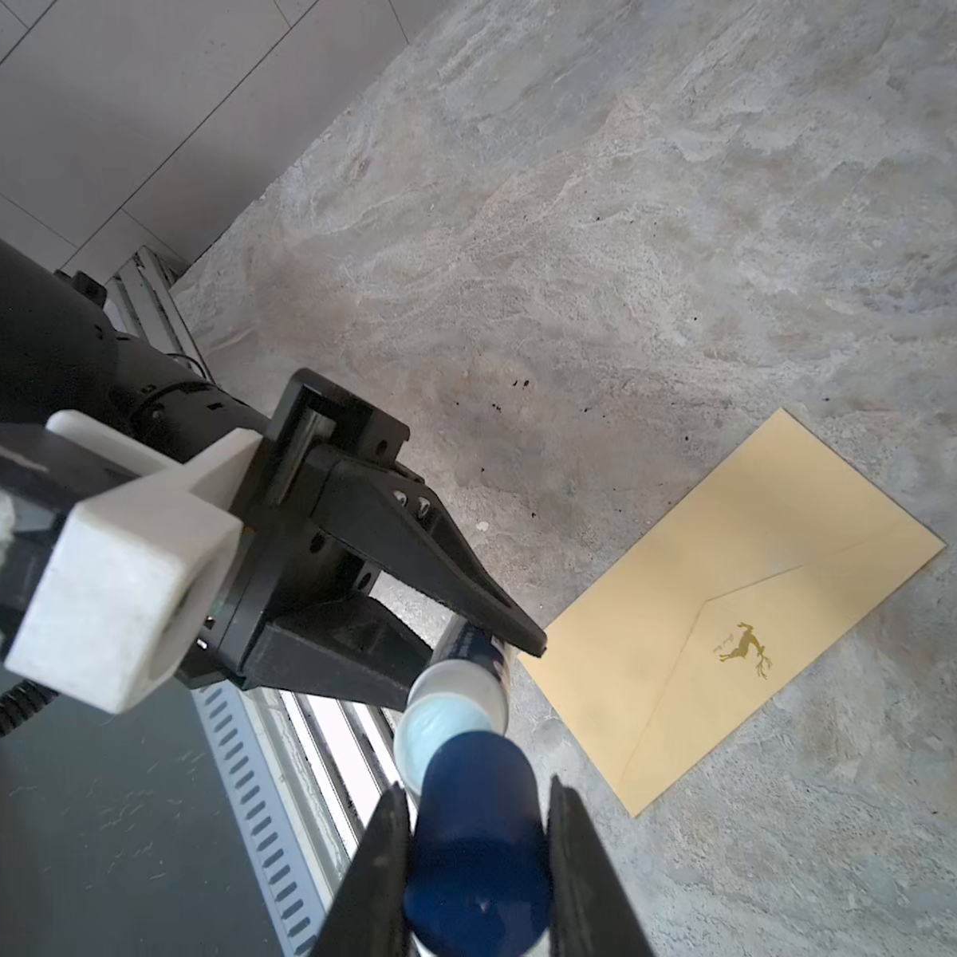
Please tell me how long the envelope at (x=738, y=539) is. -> Roughly 0.221 metres at its longest.
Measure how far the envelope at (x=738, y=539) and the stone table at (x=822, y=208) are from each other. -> approx 0.216 metres
